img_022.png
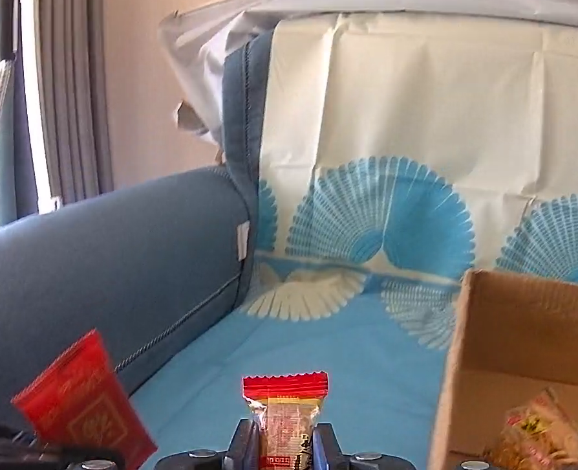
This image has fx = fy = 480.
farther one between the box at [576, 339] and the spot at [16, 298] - the box at [576, 339]
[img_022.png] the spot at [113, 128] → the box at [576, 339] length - 103 centimetres
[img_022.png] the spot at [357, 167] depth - 68 centimetres
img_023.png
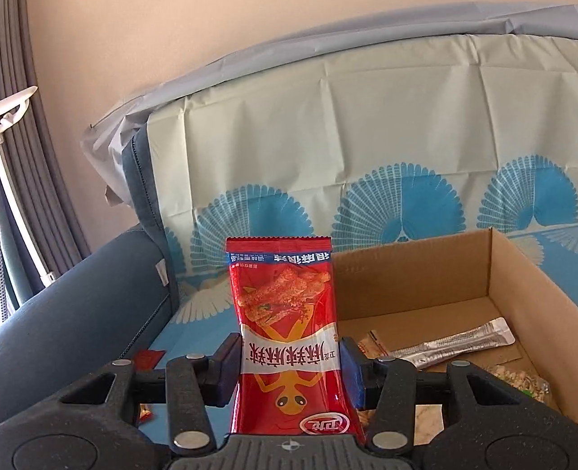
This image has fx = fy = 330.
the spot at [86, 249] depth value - 102 centimetres
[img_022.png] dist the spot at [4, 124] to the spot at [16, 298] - 59 centimetres
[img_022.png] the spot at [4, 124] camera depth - 77 centimetres
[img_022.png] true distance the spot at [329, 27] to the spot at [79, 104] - 59 centimetres
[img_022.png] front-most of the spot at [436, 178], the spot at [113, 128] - the spot at [436, 178]
